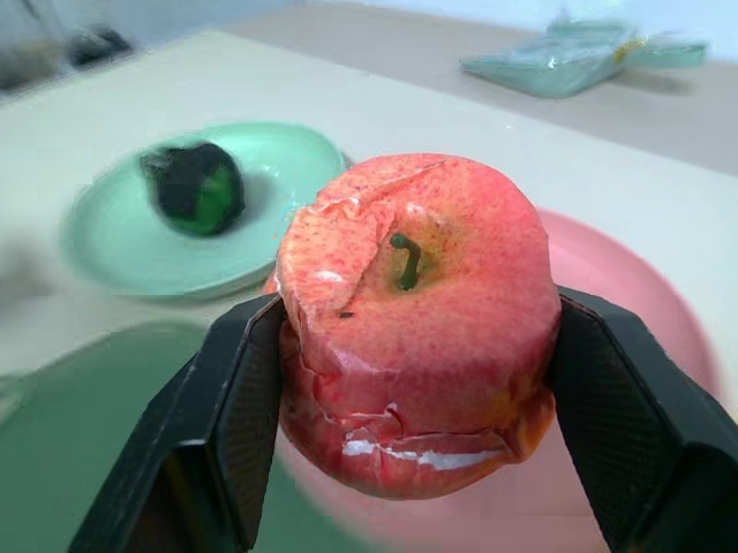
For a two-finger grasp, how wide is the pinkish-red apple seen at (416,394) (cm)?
5.1 cm.
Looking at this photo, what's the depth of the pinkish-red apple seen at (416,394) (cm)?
7.2 cm.
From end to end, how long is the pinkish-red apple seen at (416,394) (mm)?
72 mm.
